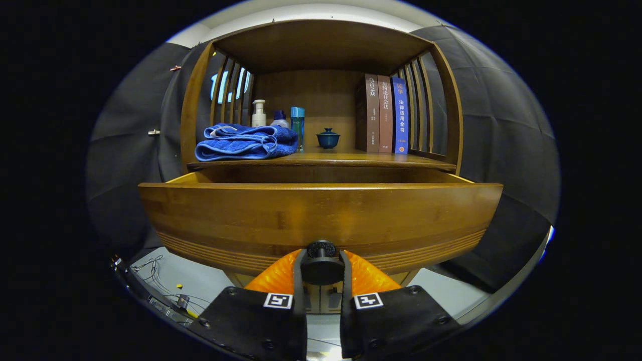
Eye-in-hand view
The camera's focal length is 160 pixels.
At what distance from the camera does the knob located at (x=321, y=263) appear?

Depth: 0.106 m.

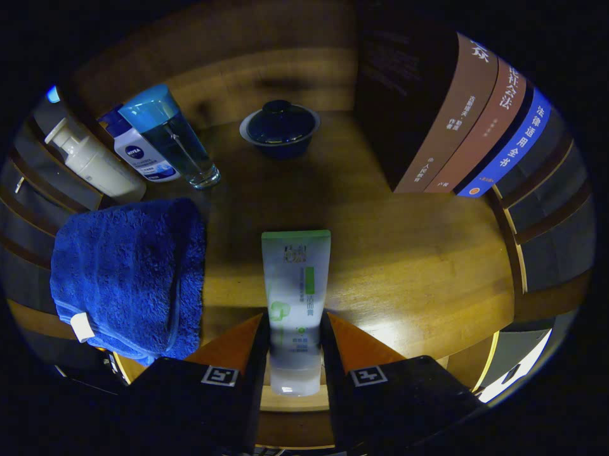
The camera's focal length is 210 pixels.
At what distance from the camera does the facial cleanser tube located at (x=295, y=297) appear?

Depth: 0.129 m.

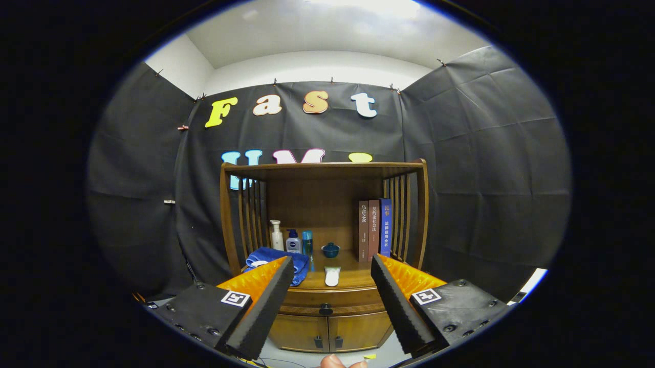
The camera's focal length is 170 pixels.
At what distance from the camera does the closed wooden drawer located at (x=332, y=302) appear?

Depth: 0.361 m.

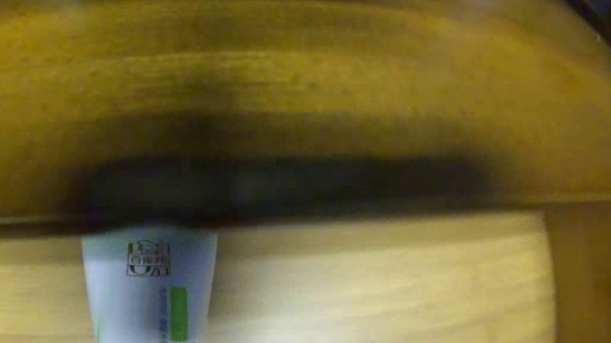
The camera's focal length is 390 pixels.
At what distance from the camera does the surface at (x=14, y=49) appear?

Depth: 0.064 m.

